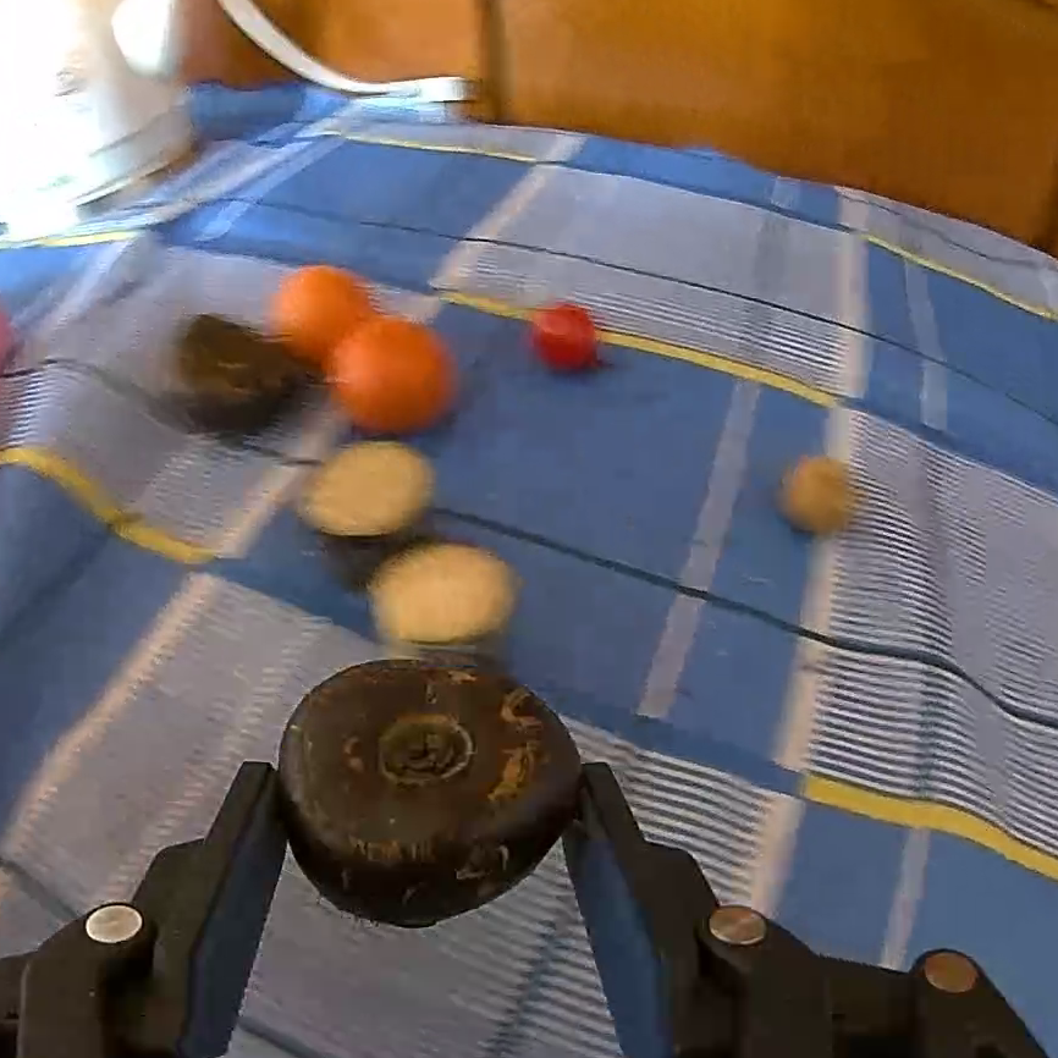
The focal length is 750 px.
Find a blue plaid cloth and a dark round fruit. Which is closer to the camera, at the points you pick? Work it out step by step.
Blue plaid cloth: at (1032, 677), depth: about 17.4 cm
Dark round fruit: at (428, 782), depth: about 10.4 cm
Depths: 10.4 < 17.4
Answer: dark round fruit
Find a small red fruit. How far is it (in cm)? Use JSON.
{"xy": [563, 330], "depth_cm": 25.6}
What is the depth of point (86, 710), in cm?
19.4
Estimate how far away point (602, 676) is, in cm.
19.3
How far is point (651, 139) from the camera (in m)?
0.417
